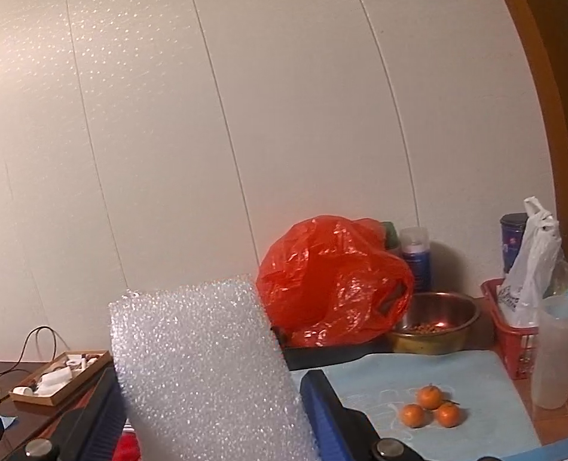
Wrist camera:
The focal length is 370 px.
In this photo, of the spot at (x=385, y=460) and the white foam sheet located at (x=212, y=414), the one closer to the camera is the spot at (x=385, y=460).
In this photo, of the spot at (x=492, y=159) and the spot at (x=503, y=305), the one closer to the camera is the spot at (x=503, y=305).
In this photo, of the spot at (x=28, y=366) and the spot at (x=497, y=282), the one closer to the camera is the spot at (x=497, y=282).
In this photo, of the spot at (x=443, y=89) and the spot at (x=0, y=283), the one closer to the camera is the spot at (x=443, y=89).
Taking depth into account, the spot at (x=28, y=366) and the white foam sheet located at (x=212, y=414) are 131.8 cm apart.
